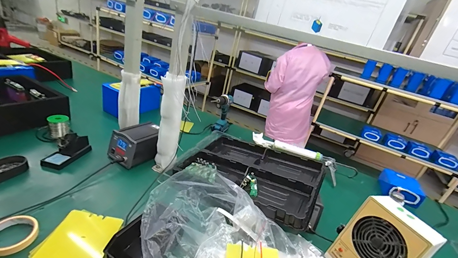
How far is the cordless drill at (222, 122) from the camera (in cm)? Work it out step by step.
Endpoints: (224, 94), (219, 131)
Actual size: about 20.3 cm
Size in pixels = sqrt((224 - 219)^2 + (131 - 94)^2) = 37 px
Focal length: about 220 px
Depth = focal length * actual size / size in pixels = 220 * 20.3 / 37 = 120.7 cm
